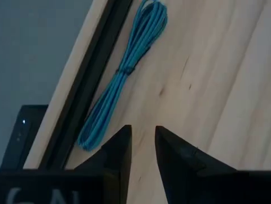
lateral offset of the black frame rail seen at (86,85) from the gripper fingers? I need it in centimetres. left 5.1 cm
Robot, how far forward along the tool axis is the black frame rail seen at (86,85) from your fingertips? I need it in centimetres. 6.8 cm
